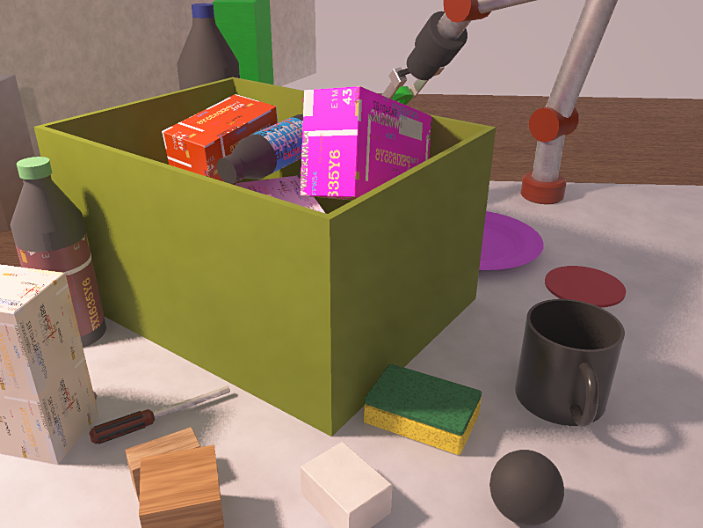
From where the picture was taken, the ball at pixel 526,487 is about 18.8 inches away.
The box at pixel 345,488 appears at a camera distance of 19.5 inches.
Seen from the camera, the screwdriver at pixel 145,418 lies at a depth of 23.3 inches.
In this image, the depth of pixel 13,259 is roughly 104.0 inches.
